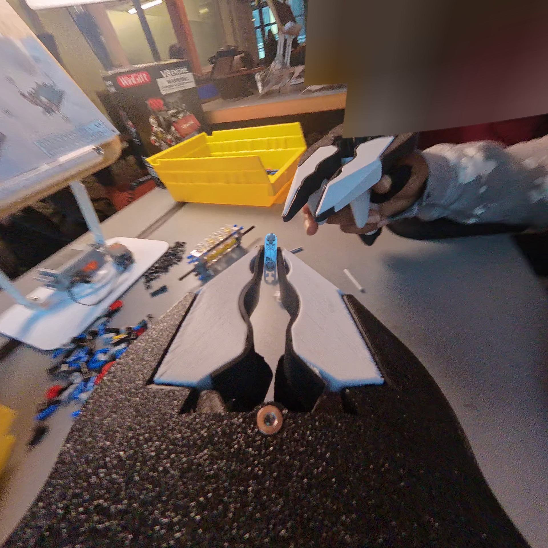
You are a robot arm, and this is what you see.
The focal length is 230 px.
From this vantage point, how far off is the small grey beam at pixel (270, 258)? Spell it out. one hundred thirty-five millimetres
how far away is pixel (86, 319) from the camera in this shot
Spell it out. three hundred nine millimetres
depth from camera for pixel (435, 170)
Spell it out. two hundred thirty-six millimetres
